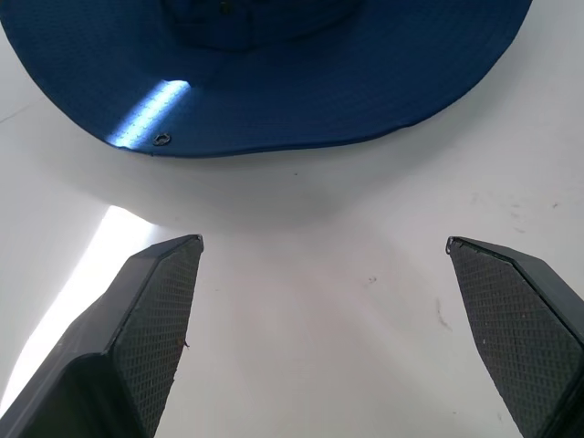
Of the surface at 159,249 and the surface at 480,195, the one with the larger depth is the surface at 480,195.
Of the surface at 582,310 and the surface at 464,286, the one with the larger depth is the surface at 464,286.
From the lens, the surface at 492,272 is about 8.1 cm away.
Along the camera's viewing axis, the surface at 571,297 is 6.6 cm out.
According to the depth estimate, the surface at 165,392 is 7.4 cm from the camera.
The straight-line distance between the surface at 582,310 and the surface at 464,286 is 3.3 cm.
